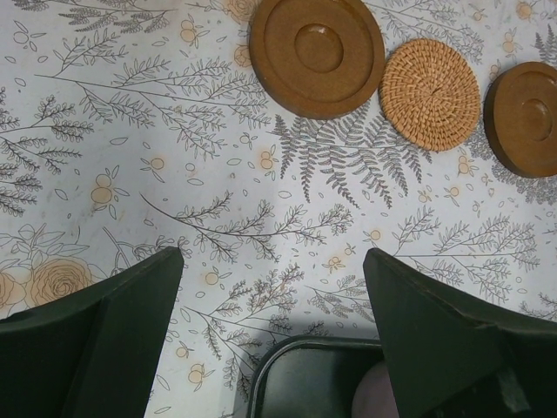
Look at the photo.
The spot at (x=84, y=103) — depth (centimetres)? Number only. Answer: 22.5
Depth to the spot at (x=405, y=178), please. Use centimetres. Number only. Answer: 28.6
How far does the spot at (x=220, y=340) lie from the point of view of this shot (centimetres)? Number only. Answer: 24.2
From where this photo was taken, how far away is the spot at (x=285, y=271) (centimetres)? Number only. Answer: 25.6
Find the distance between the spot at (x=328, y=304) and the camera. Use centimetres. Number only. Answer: 26.4
